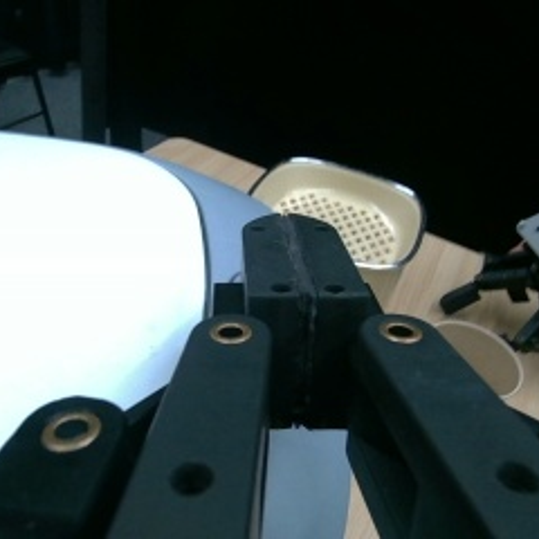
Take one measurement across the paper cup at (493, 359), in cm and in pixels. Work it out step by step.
Real span ≈ 7.1 cm
Endpoints: (456, 319), (519, 386)
Span in the image = √((519 − 456)² + (386 − 319)²) = 92 px
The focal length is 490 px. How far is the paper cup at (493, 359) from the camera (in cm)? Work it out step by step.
Depth = focal length × real span ÷ span in the image = 490 × 7.1 ÷ 92 = 37.8 cm
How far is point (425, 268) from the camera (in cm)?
57.2
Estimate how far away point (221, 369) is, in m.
0.069
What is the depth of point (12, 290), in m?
0.122
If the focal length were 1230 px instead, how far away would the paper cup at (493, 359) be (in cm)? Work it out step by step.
Depth = focal length × real span ÷ span in the image = 1230 × 7.1 ÷ 92 = 94.9 cm
